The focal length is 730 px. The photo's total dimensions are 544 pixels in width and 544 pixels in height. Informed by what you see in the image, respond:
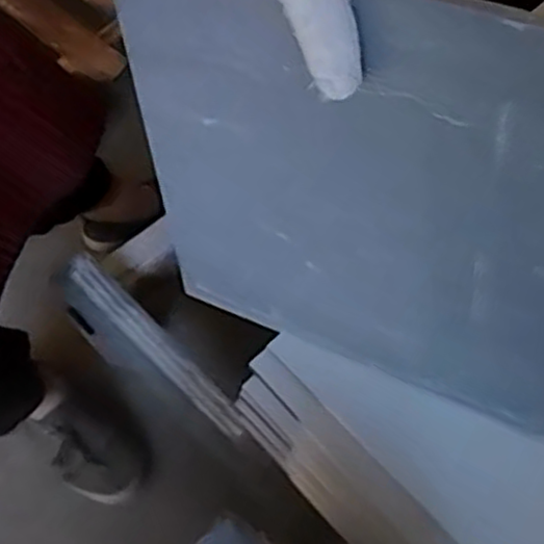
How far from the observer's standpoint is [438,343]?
0.458 meters

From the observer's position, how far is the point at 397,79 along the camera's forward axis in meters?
0.324

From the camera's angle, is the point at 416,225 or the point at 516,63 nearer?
the point at 516,63

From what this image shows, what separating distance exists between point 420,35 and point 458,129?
0.171 ft

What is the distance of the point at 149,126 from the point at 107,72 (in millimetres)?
803

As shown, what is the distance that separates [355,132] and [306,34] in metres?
0.068

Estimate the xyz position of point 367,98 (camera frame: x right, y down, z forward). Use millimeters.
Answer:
(47, -84, 343)

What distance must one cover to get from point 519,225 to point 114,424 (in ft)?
2.561

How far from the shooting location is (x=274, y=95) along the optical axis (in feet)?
1.221

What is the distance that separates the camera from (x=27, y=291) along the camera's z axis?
1018mm

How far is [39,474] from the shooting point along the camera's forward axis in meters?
1.008

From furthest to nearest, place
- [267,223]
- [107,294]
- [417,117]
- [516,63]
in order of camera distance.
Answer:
[107,294] > [267,223] > [417,117] > [516,63]

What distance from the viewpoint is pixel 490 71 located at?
29.4cm

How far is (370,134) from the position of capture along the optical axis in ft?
1.184

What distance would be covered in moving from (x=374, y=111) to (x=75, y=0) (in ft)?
3.600

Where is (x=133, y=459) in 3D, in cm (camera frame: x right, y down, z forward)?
(-17.4, 23.7, 100.0)

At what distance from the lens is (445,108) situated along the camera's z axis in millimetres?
324

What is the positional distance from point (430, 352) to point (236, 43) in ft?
0.768

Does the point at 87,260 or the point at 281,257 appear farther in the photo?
the point at 87,260

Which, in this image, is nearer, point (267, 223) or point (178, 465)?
point (267, 223)

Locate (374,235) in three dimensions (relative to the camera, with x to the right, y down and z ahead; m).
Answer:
(0.060, -0.022, 0.416)

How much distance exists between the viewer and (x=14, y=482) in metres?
1.010

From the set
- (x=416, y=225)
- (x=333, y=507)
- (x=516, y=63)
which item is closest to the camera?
(x=516, y=63)
